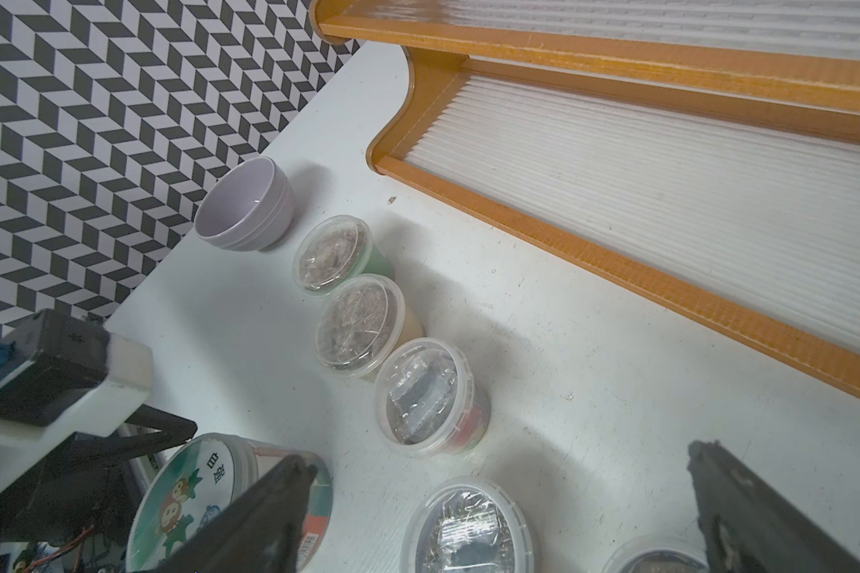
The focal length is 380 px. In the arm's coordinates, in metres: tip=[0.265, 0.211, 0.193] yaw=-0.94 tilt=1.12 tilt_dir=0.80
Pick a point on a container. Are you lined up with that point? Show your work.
Container: at (432, 401)
Where the gripper would land, going straight down: (578, 513)
Gap right in the image ≈ -0.075 m
Gap up in the image ≈ 0.052 m
Image right, in the arm's axes = (cos(yaw), sin(yaw)) = (cos(-0.94), sin(-0.94)) = (0.590, -0.808)
Image up, in the arm's axes = (-sin(yaw), cos(yaw)) = (0.808, 0.590)
Move = gap right × image right + gap up × image up = -0.075 × (0.590, -0.808) + 0.052 × (0.808, 0.590) = (-0.002, 0.091) m
Goal = tip + move = (0.265, 0.211) + (-0.002, 0.091) = (0.263, 0.302) m
Length of the move = √((-0.002)² + 0.091²) = 0.091 m
Lined up (within 0.02 m)? 0.091 ≥ 0.02, so no
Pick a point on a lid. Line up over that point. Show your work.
Lid: at (331, 250)
Where the gripper would land, going straight down: (578, 513)
Gap right in the image ≈ -0.189 m
Gap up in the image ≈ 0.187 m
Image right, in the arm's axes = (cos(yaw), sin(yaw)) = (cos(-0.94), sin(-0.94)) = (0.590, -0.808)
Image up, in the arm's axes = (-sin(yaw), cos(yaw)) = (0.808, 0.590)
Move = gap right × image right + gap up × image up = -0.189 × (0.590, -0.808) + 0.187 × (0.808, 0.590) = (0.040, 0.263) m
Goal = tip + move = (0.265, 0.211) + (0.040, 0.263) = (0.305, 0.474) m
Length of the move = √(0.040² + 0.263²) = 0.266 m
Lined up before moving (within 0.02 m)? 0.266 ≥ 0.02, so no
